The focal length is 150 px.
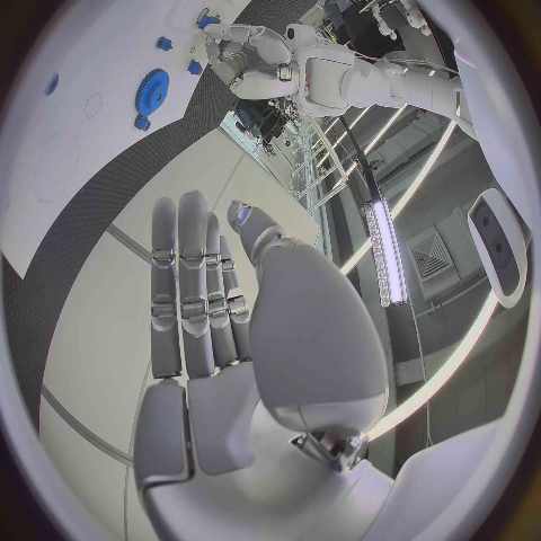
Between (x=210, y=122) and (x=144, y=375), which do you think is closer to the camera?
(x=210, y=122)

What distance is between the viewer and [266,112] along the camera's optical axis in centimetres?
139.2

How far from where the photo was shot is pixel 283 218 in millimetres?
1367

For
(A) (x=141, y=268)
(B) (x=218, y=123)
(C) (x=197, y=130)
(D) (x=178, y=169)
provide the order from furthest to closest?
(D) (x=178, y=169)
(A) (x=141, y=268)
(B) (x=218, y=123)
(C) (x=197, y=130)

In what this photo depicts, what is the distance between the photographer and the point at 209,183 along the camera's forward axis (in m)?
1.070

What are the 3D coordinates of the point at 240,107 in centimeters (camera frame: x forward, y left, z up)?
(128.0, 26.6, 141.3)

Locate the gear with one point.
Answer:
[152,86]

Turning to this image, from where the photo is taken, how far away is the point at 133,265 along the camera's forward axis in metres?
0.642

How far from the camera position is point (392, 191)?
2.241 m

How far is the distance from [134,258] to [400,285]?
124.6cm

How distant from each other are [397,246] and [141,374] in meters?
1.586

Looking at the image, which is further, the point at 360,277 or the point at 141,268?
the point at 360,277

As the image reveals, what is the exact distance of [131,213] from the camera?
64.4cm

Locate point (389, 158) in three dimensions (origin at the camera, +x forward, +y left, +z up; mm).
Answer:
(2332, -2724, 1975)

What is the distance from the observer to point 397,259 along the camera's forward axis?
480 mm

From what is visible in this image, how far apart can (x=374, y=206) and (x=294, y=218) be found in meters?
0.893

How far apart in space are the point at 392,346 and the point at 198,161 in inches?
105.10

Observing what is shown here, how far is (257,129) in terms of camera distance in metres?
1.528
